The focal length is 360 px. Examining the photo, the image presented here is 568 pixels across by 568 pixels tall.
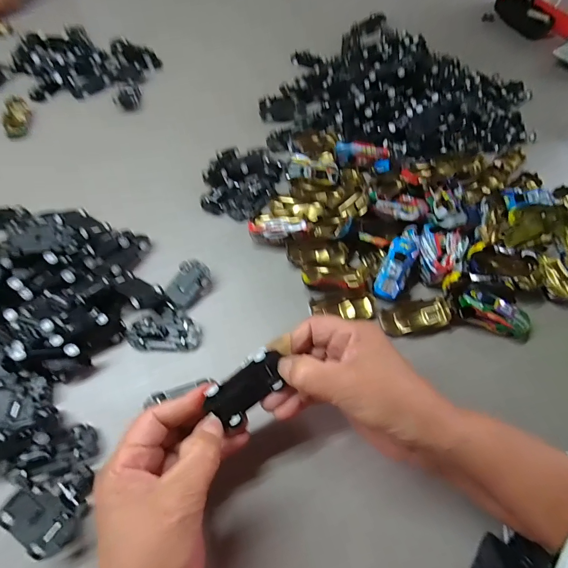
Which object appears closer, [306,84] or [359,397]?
[359,397]

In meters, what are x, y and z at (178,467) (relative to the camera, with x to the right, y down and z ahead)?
(-0.061, 0.106, 0.205)

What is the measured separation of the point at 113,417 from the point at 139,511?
0.458ft

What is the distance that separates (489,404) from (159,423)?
0.306 meters

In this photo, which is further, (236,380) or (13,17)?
(13,17)

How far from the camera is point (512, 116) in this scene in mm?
495

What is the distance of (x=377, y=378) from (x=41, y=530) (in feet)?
0.829

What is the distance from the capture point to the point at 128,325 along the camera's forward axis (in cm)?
33.3

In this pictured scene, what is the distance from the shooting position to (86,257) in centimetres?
35.7

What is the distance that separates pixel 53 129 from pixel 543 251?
2.084ft

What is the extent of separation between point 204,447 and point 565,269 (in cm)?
39.2

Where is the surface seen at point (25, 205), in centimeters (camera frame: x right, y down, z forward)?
(-30.4, -9.3, 41.8)

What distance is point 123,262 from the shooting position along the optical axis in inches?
14.38

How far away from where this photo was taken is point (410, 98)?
1.619 feet

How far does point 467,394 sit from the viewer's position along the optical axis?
0.345m

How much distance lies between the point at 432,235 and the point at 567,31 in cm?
54.2

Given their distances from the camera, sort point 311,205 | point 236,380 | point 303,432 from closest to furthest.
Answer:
point 236,380 < point 303,432 < point 311,205

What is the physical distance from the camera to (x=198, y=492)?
201mm

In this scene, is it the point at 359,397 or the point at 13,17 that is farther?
the point at 13,17

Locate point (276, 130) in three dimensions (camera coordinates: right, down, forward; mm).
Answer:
(-10, -203, 470)

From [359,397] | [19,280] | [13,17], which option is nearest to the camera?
[359,397]

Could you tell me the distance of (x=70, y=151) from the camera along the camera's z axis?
0.481 metres

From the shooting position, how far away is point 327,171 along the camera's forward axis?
42.3cm
